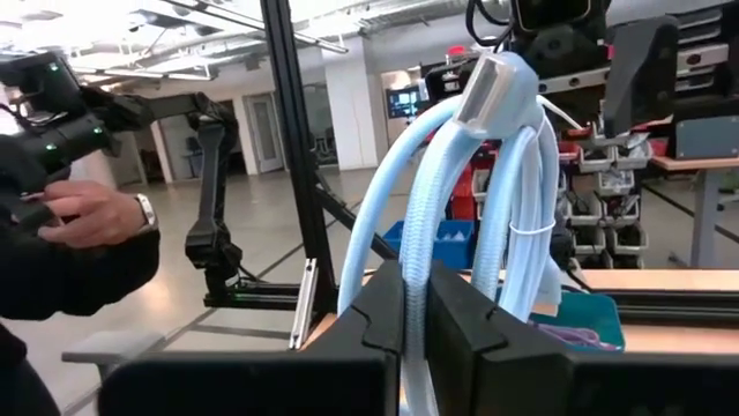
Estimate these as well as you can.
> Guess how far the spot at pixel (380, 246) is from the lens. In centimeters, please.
62.7
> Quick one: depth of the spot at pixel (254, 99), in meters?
5.174
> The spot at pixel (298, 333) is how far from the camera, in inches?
23.9
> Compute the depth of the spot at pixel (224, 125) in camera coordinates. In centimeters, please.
74.6
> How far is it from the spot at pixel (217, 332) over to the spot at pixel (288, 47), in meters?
2.293
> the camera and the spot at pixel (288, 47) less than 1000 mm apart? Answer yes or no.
Yes
